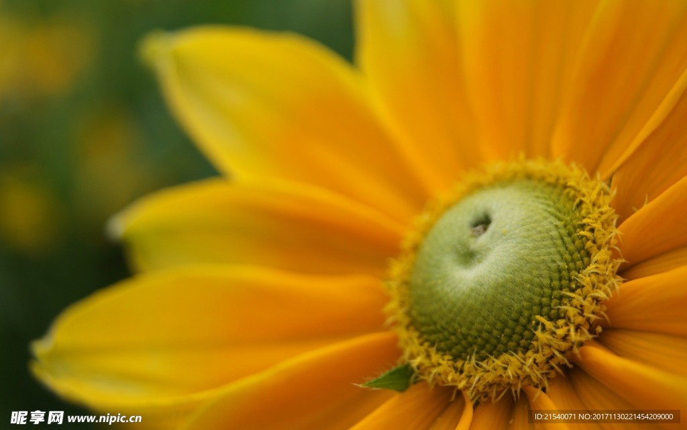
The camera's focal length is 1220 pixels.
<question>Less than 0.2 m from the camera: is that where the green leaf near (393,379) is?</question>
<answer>yes</answer>
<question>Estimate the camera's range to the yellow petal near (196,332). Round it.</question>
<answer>0.13 m</answer>
